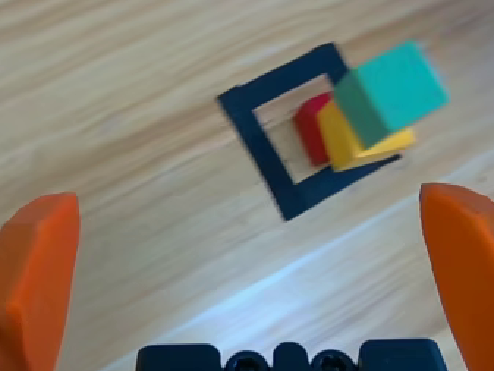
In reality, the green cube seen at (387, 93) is 5.2 cm wide.
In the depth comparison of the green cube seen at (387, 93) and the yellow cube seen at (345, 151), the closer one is the green cube.
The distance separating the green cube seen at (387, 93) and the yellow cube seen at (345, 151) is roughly 6.7 cm.
